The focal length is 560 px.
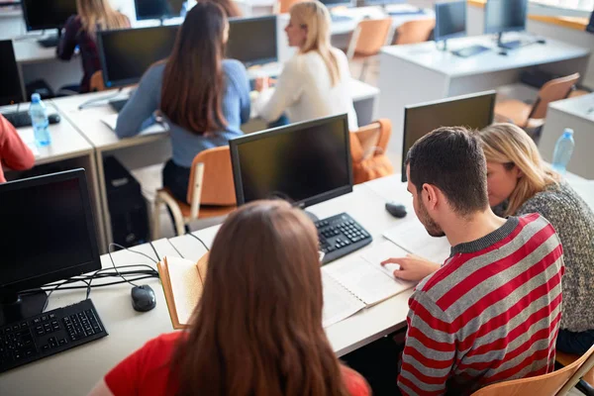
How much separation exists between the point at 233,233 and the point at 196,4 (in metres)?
1.94

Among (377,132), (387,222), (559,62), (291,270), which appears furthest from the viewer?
(559,62)

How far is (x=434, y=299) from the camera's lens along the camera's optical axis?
4.22ft

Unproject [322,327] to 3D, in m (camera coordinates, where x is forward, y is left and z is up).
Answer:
(0.98, -0.04, -0.23)

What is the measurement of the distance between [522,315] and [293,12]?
83.9 inches

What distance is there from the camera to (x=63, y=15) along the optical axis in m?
4.21

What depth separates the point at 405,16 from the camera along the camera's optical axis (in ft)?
19.6

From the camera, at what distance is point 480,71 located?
13.1ft

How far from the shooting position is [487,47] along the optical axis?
14.9 feet

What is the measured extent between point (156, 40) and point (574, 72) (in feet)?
11.4

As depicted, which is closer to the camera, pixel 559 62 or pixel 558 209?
pixel 558 209

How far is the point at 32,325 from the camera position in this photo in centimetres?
146

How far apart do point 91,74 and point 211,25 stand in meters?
1.62

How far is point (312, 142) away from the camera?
1.94m

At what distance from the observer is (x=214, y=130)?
2.69m

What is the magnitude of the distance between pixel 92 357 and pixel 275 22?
2735 millimetres

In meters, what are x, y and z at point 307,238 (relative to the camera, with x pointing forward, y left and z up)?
(0.93, -0.02, -0.07)

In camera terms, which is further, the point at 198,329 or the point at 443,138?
the point at 443,138

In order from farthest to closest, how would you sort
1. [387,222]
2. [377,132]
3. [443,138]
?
[377,132] → [387,222] → [443,138]

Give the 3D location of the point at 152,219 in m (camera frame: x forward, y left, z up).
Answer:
(3.05, 0.79, -0.12)

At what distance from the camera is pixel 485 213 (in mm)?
1375

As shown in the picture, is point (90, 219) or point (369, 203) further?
point (369, 203)

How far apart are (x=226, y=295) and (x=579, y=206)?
1.21 metres
